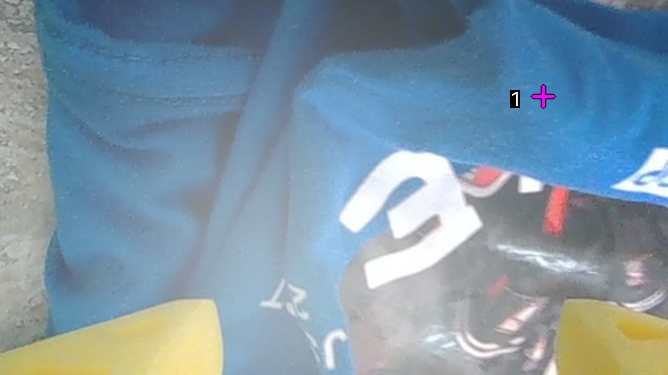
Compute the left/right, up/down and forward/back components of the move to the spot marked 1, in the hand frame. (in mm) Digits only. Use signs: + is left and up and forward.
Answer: [-25, 29, 24]
